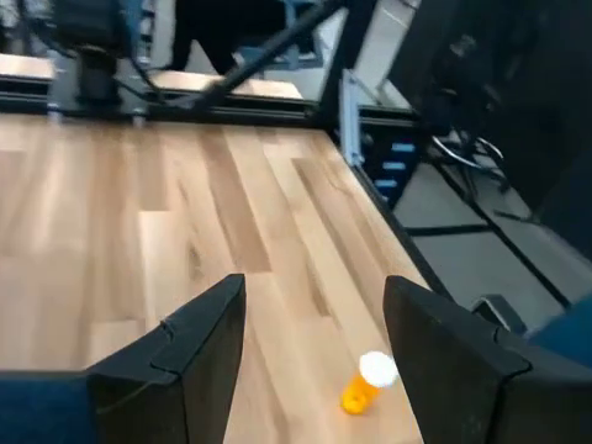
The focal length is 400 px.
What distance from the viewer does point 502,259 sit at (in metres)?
2.053

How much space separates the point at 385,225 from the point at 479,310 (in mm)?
176

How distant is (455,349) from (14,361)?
0.345 meters

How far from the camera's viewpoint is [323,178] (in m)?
0.599

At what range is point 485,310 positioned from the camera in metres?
0.407

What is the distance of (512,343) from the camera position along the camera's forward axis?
0.070 m

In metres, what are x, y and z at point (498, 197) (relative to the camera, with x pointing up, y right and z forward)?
(0.151, 1.276, 2.536)

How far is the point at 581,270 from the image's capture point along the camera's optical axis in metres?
2.156

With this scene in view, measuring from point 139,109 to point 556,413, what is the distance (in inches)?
23.89

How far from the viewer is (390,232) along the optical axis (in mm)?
540

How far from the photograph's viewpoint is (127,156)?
522 mm

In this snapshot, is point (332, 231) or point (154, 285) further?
point (332, 231)

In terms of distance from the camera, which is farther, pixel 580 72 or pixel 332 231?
pixel 580 72

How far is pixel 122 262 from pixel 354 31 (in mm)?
469

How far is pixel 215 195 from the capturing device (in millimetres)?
506

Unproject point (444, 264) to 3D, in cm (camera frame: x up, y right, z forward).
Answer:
(-20.3, 70.5, 191.0)

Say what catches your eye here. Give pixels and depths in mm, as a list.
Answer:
- bottle (369, 382): 302 mm

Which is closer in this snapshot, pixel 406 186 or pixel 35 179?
pixel 35 179
